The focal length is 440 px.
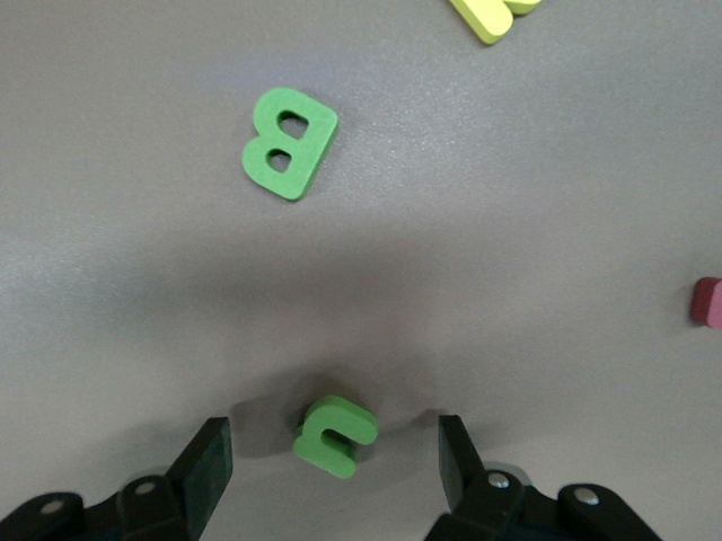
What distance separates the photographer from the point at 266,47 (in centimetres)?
13.6

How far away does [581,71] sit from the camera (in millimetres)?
139

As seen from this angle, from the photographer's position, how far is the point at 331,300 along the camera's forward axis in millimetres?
148

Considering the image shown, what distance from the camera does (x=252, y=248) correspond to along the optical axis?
0.475 feet

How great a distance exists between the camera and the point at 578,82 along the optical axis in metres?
0.139

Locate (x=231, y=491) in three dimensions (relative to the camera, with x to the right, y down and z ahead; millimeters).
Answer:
(-48, 80, 157)

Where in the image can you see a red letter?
(710, 302)

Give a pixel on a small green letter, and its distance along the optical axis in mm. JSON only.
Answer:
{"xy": [335, 433], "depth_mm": 156}

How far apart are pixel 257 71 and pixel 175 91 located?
2.7cm

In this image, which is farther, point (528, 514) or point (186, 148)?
point (186, 148)

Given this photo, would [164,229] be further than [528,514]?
Yes

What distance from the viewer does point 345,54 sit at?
136 mm

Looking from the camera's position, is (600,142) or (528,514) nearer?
(528,514)

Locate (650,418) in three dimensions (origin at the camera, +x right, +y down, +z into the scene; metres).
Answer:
(0.104, 0.053, 0.157)

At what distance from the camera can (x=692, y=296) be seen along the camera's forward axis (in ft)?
0.493

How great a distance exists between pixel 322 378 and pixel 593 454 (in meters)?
0.103

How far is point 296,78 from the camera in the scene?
0.137 meters

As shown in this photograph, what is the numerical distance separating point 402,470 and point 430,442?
1.5 centimetres

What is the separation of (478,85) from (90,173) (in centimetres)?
12.8
